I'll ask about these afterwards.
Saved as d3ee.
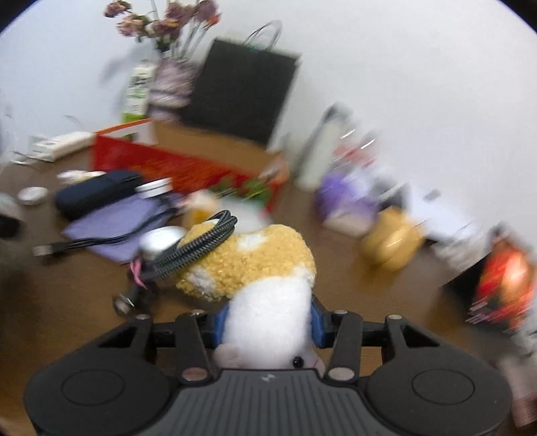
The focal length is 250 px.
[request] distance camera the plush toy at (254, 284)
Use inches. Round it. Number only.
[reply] 5
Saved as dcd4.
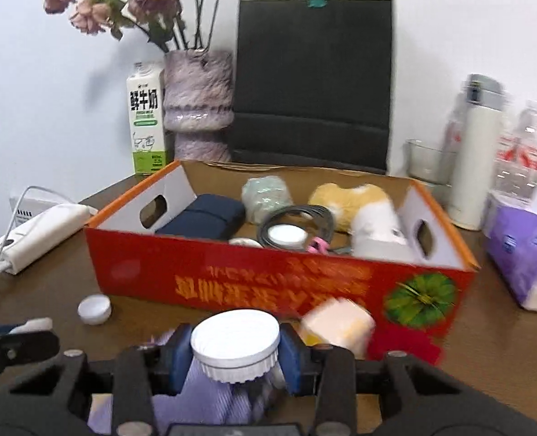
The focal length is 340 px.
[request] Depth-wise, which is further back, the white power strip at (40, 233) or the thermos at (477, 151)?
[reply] thermos
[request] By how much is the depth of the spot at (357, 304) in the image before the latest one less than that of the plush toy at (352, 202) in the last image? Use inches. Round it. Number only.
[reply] 4
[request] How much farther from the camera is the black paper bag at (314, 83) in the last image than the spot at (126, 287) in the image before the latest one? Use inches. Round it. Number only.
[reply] 11
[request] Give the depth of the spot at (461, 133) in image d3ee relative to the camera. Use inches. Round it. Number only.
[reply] 23
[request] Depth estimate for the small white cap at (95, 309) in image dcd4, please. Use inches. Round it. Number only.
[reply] 10
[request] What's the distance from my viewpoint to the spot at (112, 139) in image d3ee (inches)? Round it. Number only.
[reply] 12
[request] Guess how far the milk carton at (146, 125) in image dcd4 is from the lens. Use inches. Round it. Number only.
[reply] 24
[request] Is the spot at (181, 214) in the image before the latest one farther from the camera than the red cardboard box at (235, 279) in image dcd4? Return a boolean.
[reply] True
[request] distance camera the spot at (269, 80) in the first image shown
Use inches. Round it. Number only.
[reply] 21
